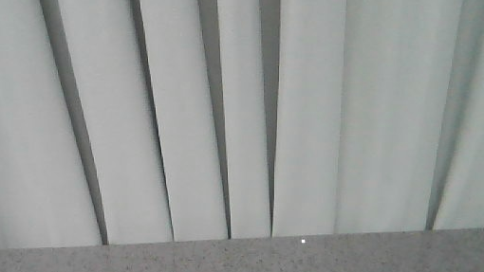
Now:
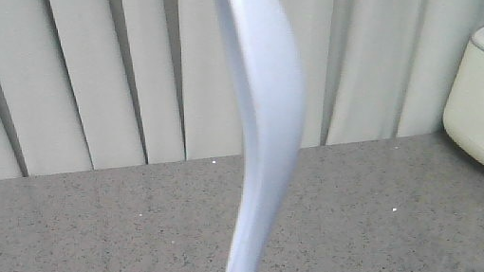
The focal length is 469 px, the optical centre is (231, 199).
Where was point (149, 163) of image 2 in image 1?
[232, 238]
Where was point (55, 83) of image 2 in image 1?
[145, 152]
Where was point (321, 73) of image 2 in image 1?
[430, 150]
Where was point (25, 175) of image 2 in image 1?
[104, 243]
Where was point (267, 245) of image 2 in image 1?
out of view
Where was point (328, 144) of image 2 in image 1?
[436, 229]
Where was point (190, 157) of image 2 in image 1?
[276, 234]
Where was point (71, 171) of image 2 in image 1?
[151, 241]
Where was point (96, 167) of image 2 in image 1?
[177, 240]
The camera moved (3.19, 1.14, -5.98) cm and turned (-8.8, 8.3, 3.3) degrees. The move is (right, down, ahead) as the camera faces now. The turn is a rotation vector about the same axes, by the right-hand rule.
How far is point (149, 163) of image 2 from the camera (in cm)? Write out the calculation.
In image 1: (232, 238)
Lens distortion: small
With the camera's turn undone = (232, 238) rotated by (8.8, -8.3, -3.3) degrees = (164, 168)
Disparity in x = 164 - 149 = 15 px
Pixels from centre = 164 - 231 = -67 px
Depth = (focal length * move right - pixels from centre * move ahead) / disparity = (469 * 3.19 - (-67) * (-5.98)) / 15 = (1496.11 - 400.66) / 15 = 1095.45 / 15 = 73.0 cm
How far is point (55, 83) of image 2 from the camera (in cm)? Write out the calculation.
In image 1: (145, 152)
Lens distortion: small
With the camera's turn undone = (145, 152) rotated by (8.8, -8.3, -3.3) degrees = (64, 82)
Disparity in x = 64 - 55 = 9 px, too small to triangulate
Depth: about 62.7 cm
